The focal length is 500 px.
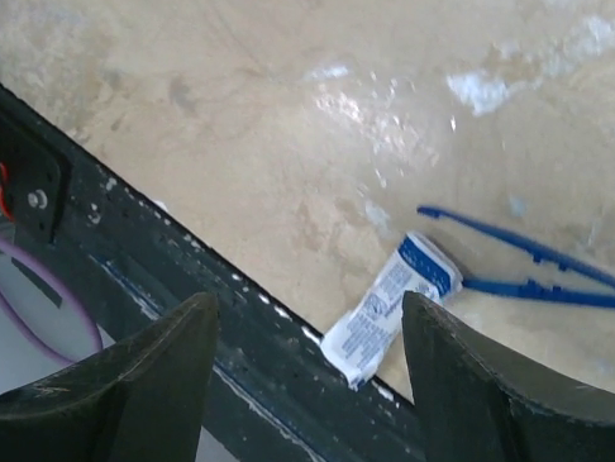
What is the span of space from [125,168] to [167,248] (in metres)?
0.058

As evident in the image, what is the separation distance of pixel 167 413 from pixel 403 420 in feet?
0.568

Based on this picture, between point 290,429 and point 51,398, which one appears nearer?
point 51,398

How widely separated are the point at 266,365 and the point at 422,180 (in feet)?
0.456

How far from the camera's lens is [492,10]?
18.6 centimetres

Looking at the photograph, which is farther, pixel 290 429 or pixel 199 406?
pixel 290 429

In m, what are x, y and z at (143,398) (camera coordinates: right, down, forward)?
(-0.028, 0.028, 0.084)

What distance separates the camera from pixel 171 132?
0.287 m

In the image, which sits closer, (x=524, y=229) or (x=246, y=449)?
(x=524, y=229)

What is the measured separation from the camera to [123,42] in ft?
0.958

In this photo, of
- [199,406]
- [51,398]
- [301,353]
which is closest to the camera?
[51,398]

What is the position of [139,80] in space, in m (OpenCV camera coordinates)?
(-0.097, -0.087, 0.291)

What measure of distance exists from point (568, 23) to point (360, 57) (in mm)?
82

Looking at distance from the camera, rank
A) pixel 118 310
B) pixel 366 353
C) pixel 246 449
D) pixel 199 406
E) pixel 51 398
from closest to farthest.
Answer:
pixel 51 398
pixel 199 406
pixel 366 353
pixel 246 449
pixel 118 310

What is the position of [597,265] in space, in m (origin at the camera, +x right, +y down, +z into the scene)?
(0.109, 0.013, 0.185)

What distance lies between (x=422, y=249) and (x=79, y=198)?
24.6 cm

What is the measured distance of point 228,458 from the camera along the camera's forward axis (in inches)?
12.32

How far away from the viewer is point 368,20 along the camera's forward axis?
212mm

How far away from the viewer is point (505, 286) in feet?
0.669

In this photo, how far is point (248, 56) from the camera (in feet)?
0.813

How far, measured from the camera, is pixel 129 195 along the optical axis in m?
0.313

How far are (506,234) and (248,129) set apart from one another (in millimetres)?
136

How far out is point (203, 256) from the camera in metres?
0.290
